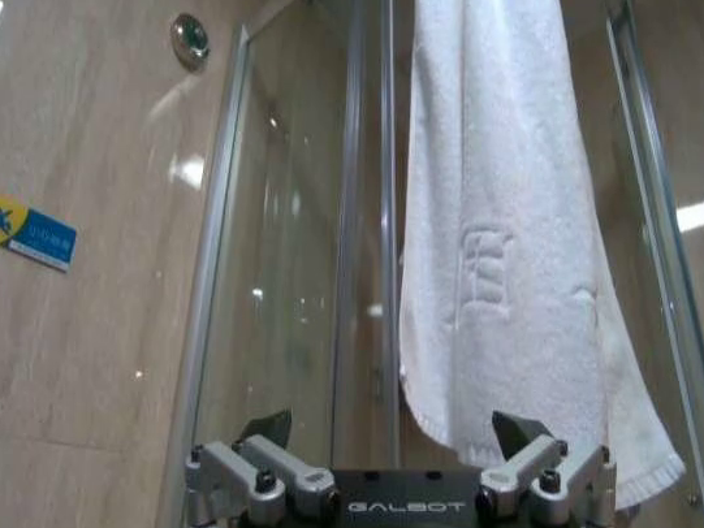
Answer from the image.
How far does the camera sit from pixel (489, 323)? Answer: 47.5 cm
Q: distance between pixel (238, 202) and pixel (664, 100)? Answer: 124.8 cm
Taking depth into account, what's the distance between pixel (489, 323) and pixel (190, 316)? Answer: 65.3 cm
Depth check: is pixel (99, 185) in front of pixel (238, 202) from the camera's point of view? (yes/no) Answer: yes
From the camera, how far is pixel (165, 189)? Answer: 91.4 cm
